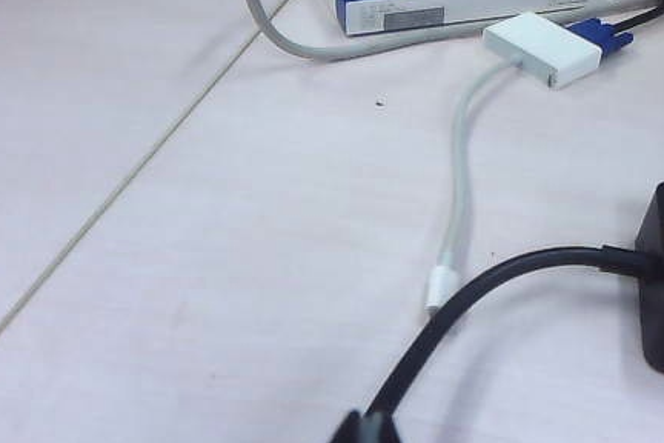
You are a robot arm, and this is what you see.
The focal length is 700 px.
the white adapter at (555, 56) lateral position vs fingertips - Right 0.073 m.
forward end effector travel left to the white adapter at (555, 56) - 0.305 m.
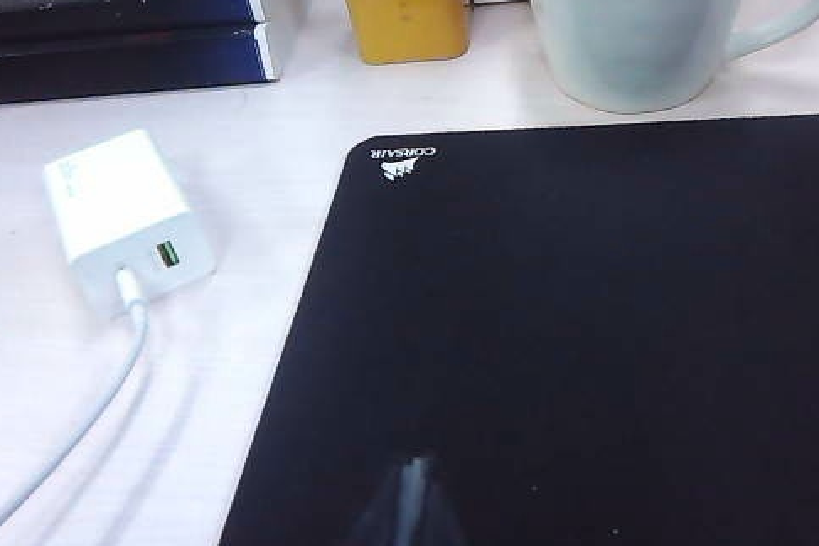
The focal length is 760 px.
the white adapter at (123, 216) lateral position vs fingertips - Left 0.124 m.
forward end effector travel left to the white adapter at (123, 216) - 0.163 m.
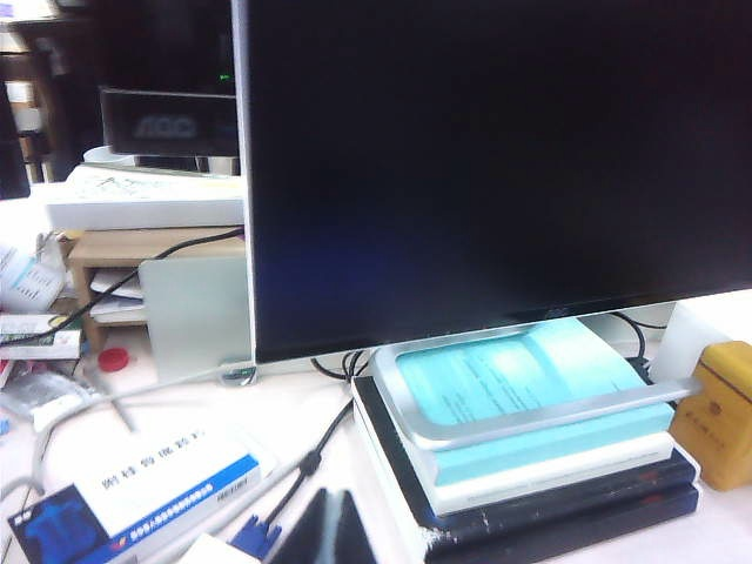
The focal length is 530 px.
the monitor at (471, 165) lateral position vs fingertips - Right 0.065 m.
forward end effector travel left to the monitor at (471, 165) - 0.296 m.
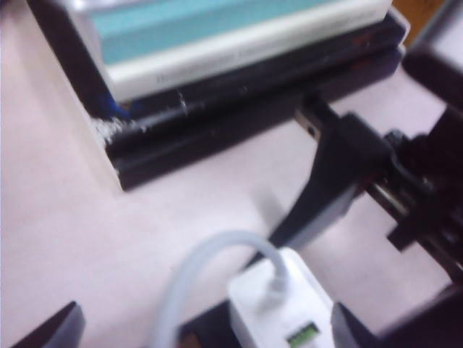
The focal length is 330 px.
the white adapter lateral position vs fingertips - Right 0.021 m.
forward end effector travel left to the white adapter - 0.016 m.
